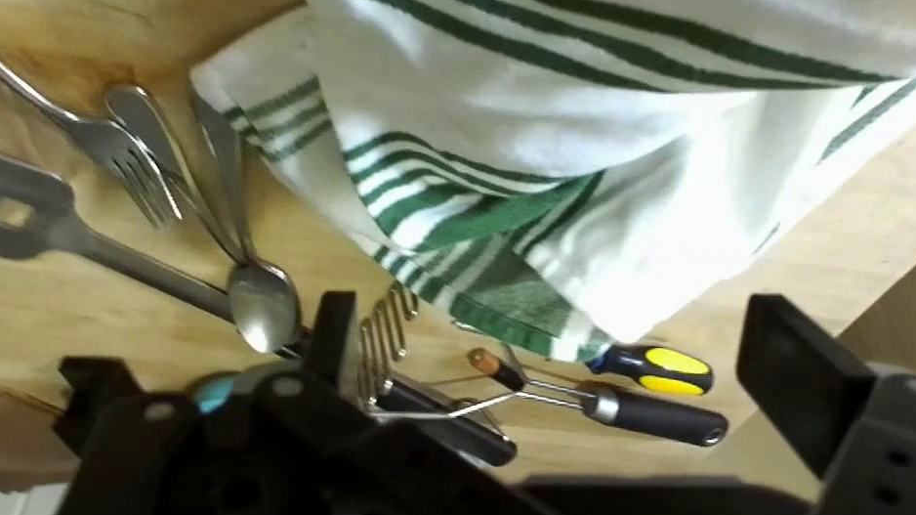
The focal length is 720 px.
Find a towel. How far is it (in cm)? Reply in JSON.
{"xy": [562, 104], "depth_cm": 25.7}
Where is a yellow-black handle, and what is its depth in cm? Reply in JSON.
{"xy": [669, 369], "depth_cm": 48.3}
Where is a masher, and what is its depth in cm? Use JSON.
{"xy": [650, 417], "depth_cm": 51.3}
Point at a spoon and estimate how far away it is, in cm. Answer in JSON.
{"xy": [264, 303], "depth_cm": 42.4}
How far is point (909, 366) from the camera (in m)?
0.84
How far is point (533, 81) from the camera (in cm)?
25.1
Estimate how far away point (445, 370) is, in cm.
51.1
